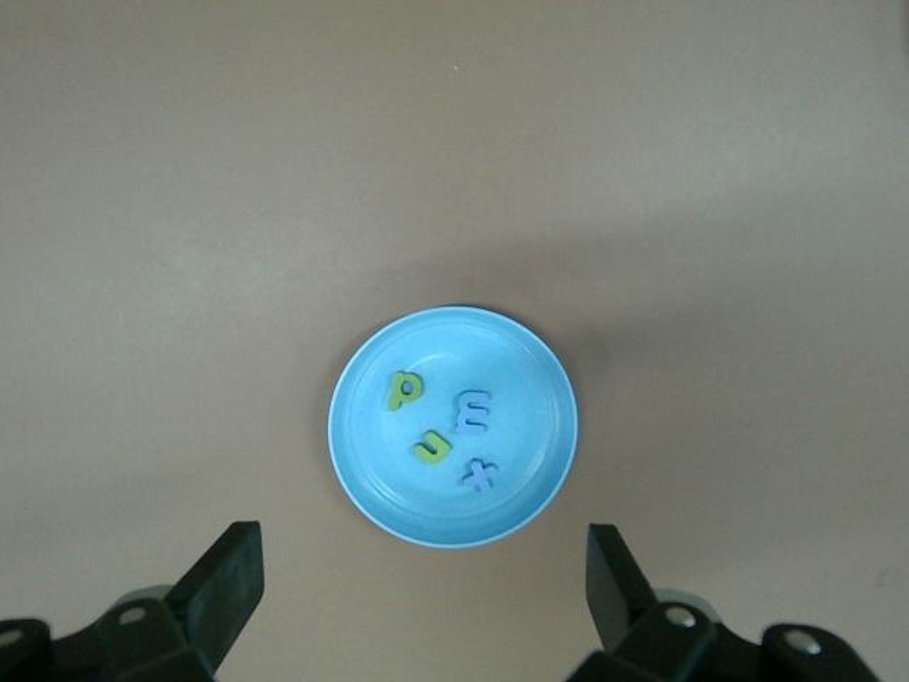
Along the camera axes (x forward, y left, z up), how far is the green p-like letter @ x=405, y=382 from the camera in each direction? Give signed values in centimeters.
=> (45.3, 4.4, -2.9)
